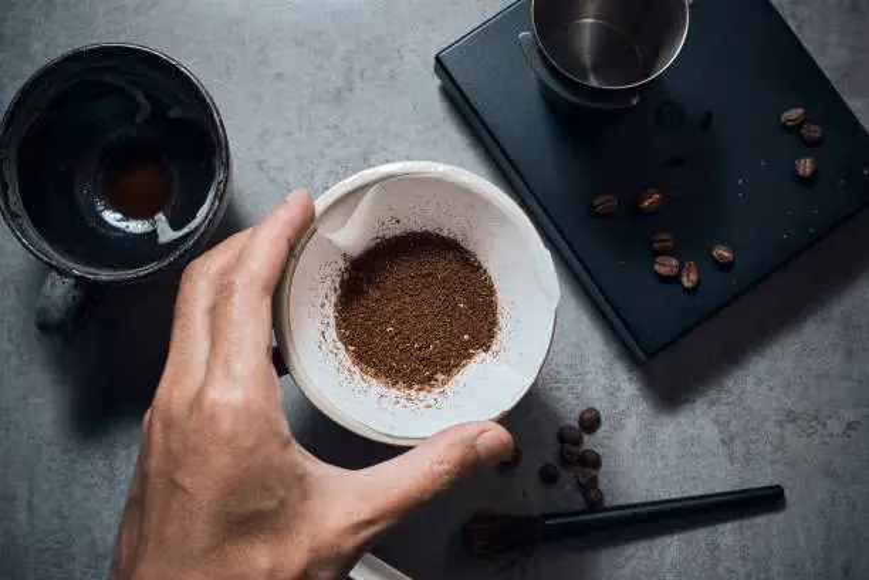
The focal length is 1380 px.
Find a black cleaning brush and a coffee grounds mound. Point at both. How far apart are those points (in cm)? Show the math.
Black cleaning brush: at (605, 519), depth: about 62.4 cm
Coffee grounds mound: at (415, 310), depth: about 58.9 cm
Difference in the image plane: about 12.8 cm
Depth difference = 62.4 - 58.9 = 3.5 cm
Straight-line distance = sqrt(difference in the image plane^2 + depth difference^2) = sqrt(12.8^2 + 3.5^2) = 13.3 cm
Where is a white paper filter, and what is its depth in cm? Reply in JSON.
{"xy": [476, 235], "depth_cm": 59.0}
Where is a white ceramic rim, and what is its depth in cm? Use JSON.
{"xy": [298, 249], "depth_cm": 56.3}
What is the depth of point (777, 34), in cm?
63.5
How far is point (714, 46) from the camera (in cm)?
63.2
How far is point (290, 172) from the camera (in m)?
0.638
